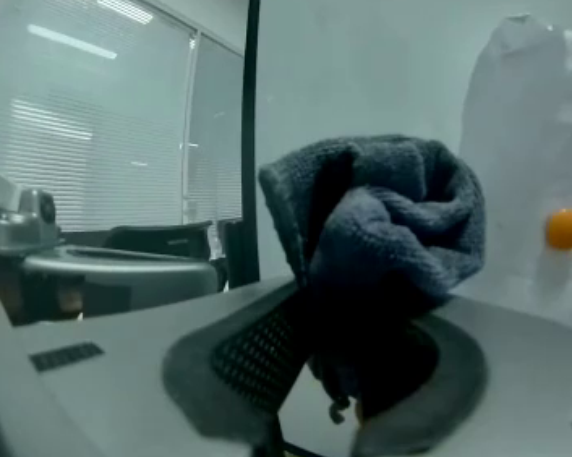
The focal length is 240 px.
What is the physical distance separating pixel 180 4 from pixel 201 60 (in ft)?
1.481

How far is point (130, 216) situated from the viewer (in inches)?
51.48

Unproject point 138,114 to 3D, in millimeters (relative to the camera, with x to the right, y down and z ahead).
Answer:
(-884, -605, 1246)

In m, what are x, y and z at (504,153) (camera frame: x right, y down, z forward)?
(0.159, -0.046, 0.131)

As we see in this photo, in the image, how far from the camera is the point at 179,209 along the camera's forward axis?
1543 millimetres

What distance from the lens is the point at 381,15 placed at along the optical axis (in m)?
0.170

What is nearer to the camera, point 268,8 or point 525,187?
point 525,187

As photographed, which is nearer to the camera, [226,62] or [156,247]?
[156,247]

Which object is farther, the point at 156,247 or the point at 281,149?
the point at 156,247

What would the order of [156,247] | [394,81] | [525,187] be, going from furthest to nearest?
[156,247]
[394,81]
[525,187]

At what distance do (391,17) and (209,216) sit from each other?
1.697m

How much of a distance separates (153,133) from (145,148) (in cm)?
10.3

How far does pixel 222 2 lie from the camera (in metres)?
1.478

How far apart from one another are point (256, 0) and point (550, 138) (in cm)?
38.3

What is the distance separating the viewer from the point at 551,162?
11.1 centimetres

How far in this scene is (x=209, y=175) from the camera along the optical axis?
5.569ft

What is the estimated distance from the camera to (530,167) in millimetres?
122

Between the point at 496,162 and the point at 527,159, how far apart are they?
0.079 ft

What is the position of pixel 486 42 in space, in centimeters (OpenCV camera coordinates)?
(16.7, -14.6, 12.2)

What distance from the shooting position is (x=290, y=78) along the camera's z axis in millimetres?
243

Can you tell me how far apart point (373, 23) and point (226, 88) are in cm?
184.5

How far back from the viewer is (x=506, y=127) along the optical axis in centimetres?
12.4

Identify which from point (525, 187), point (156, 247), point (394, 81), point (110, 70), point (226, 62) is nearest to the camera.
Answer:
point (525, 187)
